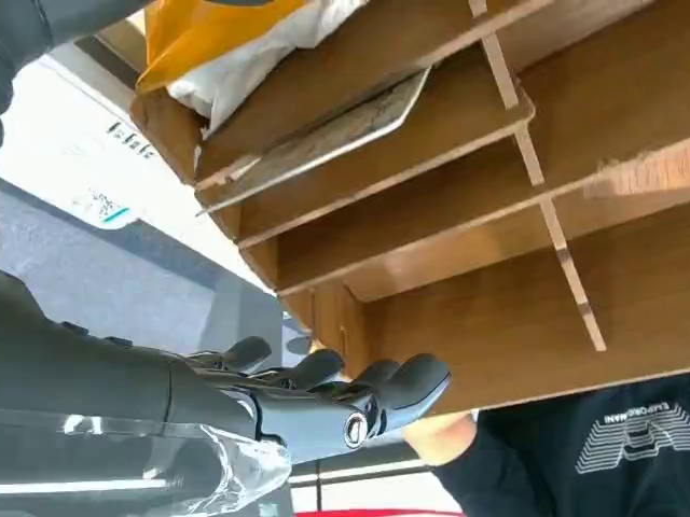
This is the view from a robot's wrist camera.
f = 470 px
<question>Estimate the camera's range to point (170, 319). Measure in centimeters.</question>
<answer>around 209.9cm</answer>
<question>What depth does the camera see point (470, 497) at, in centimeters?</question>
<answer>around 66.1cm</answer>
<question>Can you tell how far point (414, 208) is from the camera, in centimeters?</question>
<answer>around 17.9cm</answer>
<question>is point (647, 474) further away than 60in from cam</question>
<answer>no</answer>
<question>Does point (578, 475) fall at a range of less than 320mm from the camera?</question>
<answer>no</answer>
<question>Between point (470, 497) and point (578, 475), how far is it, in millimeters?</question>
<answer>around 165mm</answer>
